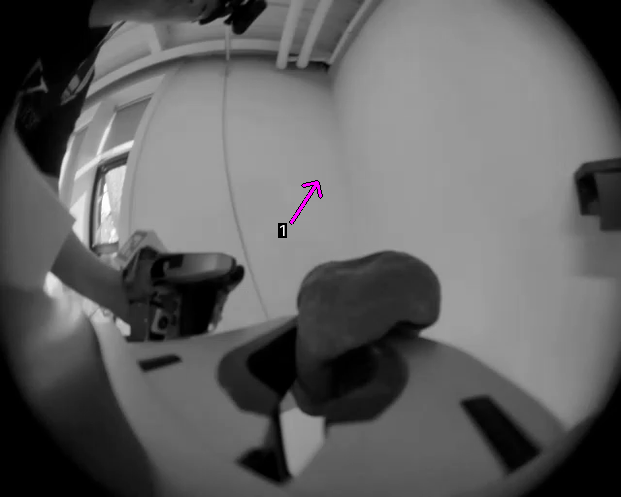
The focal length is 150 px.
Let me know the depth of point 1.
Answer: Roughly 85.5 cm.
